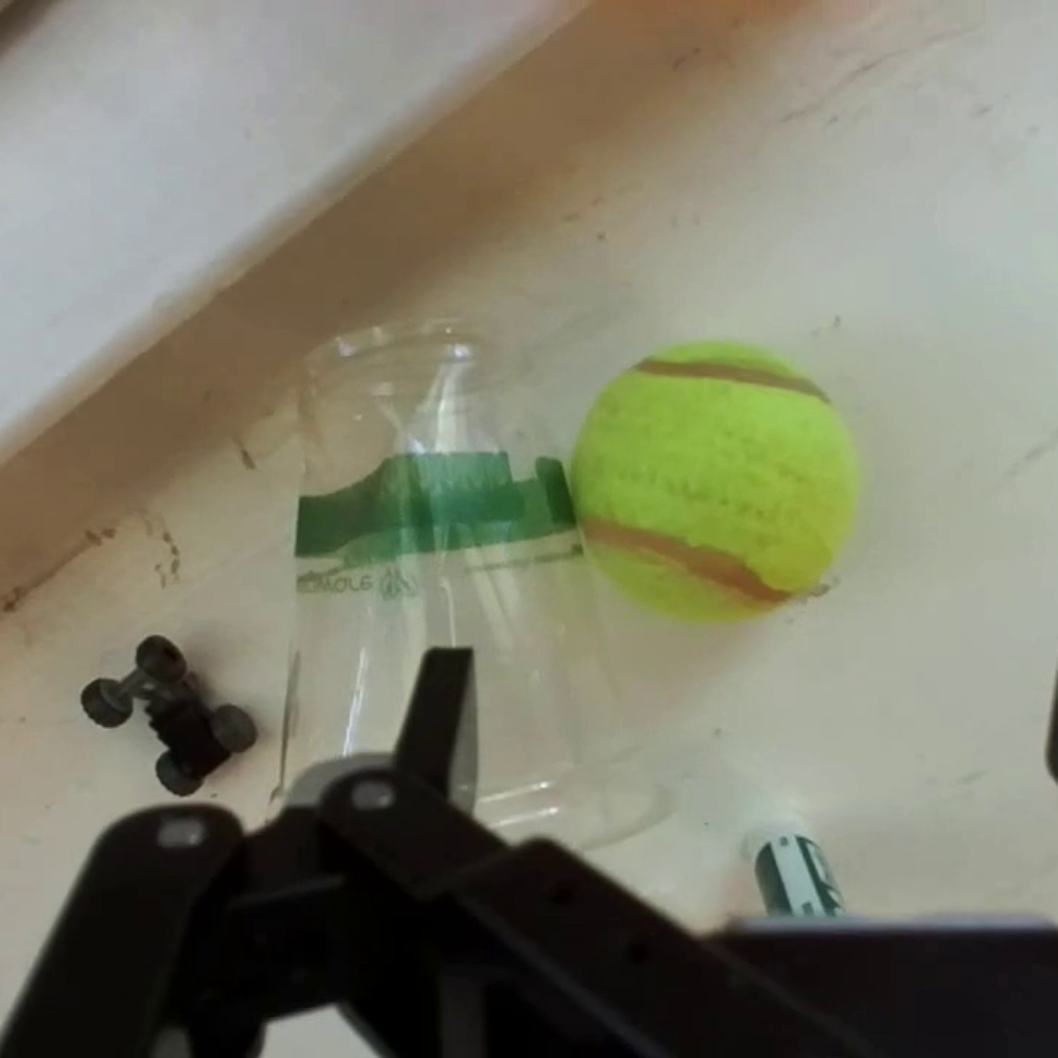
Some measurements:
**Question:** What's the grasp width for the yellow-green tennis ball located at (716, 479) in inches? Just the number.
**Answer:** 2.3

